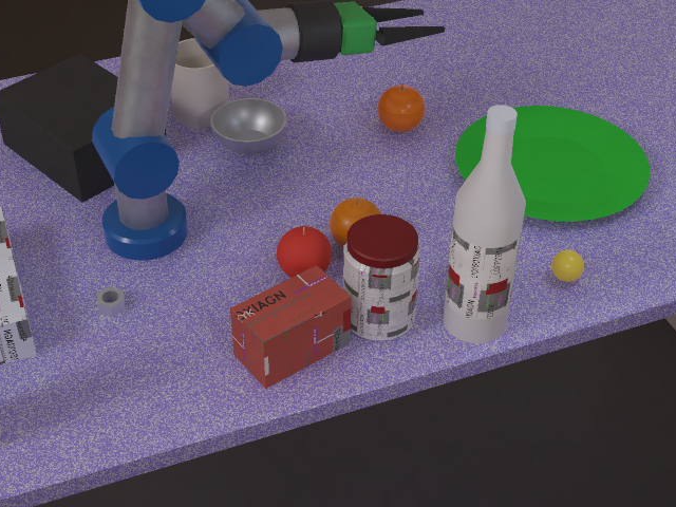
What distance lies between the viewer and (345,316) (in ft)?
4.159

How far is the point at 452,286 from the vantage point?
50.17 inches

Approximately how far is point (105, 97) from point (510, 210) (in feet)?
2.099

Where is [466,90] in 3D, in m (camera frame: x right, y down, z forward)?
(0.198, -0.252, 1.710)

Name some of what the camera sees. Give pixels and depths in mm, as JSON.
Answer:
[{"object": "bottle", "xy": [485, 238], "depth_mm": 1199}, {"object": "plate", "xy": [566, 163], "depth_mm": 1566}, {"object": "nut", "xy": [111, 306], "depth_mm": 1321}, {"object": "jar", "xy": [381, 276], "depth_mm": 1231}]

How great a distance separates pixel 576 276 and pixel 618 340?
100.3 cm

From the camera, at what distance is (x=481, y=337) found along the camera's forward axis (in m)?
1.301

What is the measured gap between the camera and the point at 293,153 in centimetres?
158.4

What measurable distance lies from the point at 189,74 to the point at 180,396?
532mm

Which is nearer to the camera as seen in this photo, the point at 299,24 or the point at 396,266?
the point at 396,266

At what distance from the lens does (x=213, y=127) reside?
5.105ft

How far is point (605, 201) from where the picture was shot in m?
1.491

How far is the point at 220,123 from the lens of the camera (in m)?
1.595

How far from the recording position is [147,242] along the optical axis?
138.7 cm

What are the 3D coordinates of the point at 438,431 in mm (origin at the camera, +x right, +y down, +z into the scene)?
(194, 342, 2128)

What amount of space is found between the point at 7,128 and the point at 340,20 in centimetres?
52.3

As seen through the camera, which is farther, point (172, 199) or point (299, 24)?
point (172, 199)
